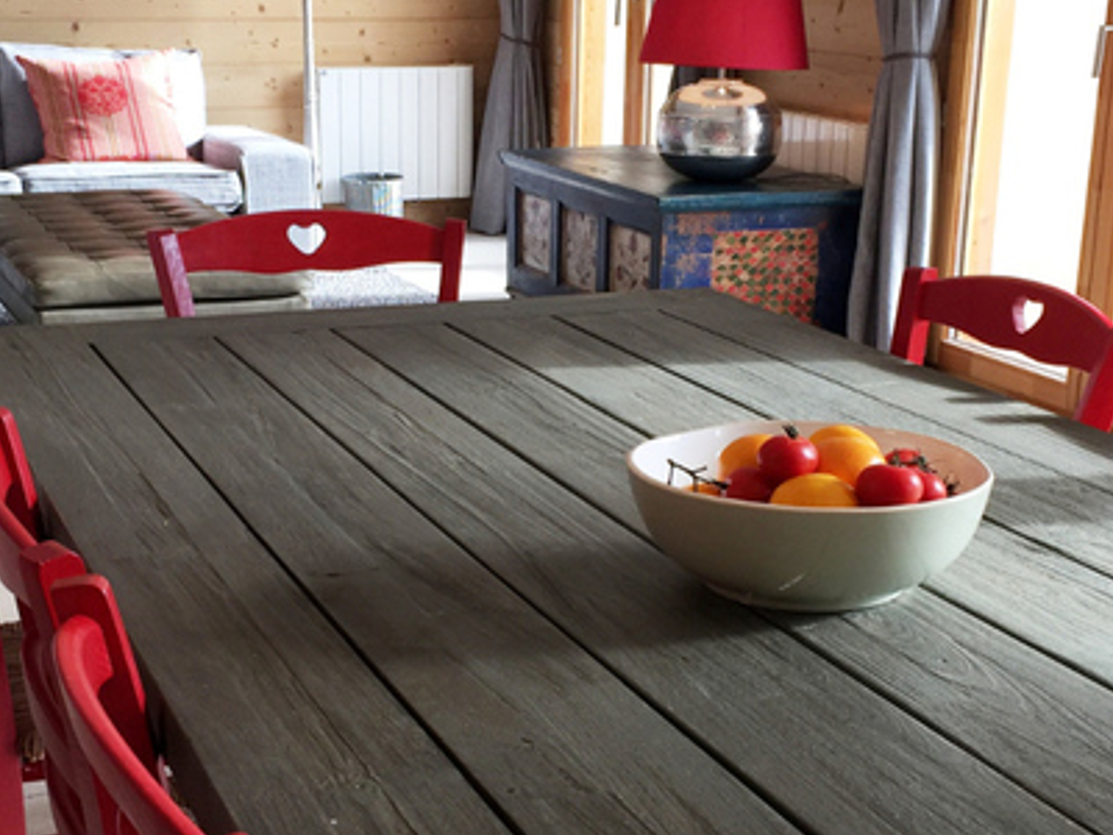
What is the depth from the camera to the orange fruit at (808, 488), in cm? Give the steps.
Opposite edges: (771, 495), (857, 499)
Actual size across the line of sight ≈ 6.6 cm
Size in the image = sqrt((857 - 771)^2 + (499 - 495)^2) = 86 px
Focal length ≈ 1700 px
Depth = focal length * actual size / size in the image = 1700 * 6.6 / 86 = 130.5 cm
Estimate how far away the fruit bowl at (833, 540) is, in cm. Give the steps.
Opposite edges: (626, 475), (992, 495)
Actual size across the line of sight ≈ 28.0 cm
Size in the image = sqrt((992 - 626)^2 + (495 - 475)^2) = 367 px
Depth = focal length * actual size / size in the image = 1700 * 28.0 / 367 = 129.7 cm
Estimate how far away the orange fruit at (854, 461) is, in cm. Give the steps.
Opposite edges: (817, 455), (883, 455)
Actual size across the line of sight ≈ 5.3 cm
Size in the image = 883 - 817 = 66 px
Depth = focal length * actual size / size in the image = 1700 * 5.3 / 66 = 136.5 cm
